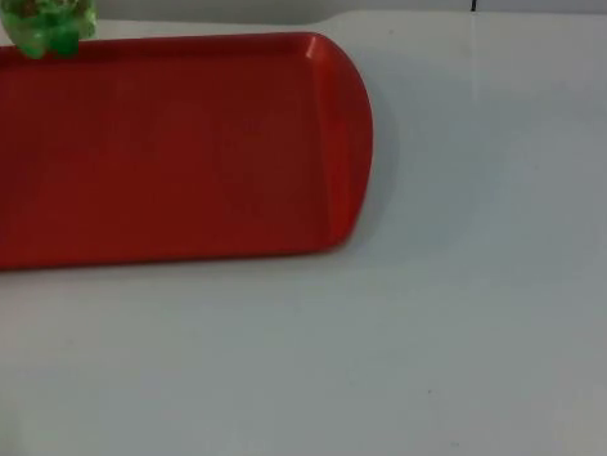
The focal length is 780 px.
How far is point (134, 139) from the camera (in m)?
0.613
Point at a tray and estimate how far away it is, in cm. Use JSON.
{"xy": [185, 147], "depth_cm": 60.5}
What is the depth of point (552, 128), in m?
0.609
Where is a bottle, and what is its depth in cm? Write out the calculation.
Pixel: (45, 12)
Opposite edges: (1, 17), (95, 17)
Apparent size = 95 − 1 = 94 px
Real size ≈ 6.2 cm
Distance from the camera = focal length × real size / apparent size = 780 × 6.2 / 94 = 51.4 cm
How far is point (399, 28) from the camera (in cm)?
70.3
